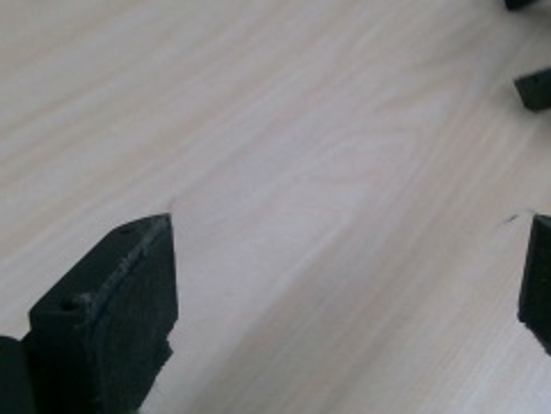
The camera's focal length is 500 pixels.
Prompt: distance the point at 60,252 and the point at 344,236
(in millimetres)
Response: 120 millimetres

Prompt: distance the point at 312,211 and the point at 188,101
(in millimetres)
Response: 86 millimetres

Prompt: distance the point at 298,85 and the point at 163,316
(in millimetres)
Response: 195 millimetres

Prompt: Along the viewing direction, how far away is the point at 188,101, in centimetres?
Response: 25 centimetres

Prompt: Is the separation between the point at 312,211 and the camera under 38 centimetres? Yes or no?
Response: Yes

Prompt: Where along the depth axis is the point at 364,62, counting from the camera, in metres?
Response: 0.28 metres

